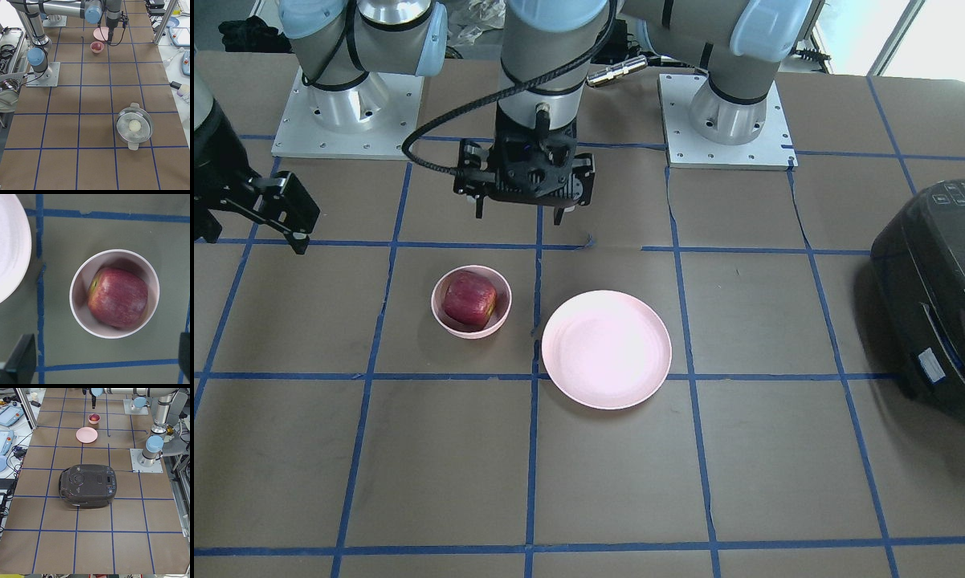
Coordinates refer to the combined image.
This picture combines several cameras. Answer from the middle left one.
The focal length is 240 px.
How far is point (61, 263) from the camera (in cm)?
34.6
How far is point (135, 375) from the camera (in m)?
0.410
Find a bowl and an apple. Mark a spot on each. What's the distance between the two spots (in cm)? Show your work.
Bowl: pixel (74, 308), depth ≈ 31.0 cm
Apple: pixel (118, 297), depth ≈ 29.3 cm
Offset across the image ≈ 5.6 cm
Depth offset = 31.0 - 29.3 = 1.7 cm
Distance = √(offset across the image² + depth offset²) = √(5.6² + 1.7²) = 5.9 cm
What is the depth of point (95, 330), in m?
0.323
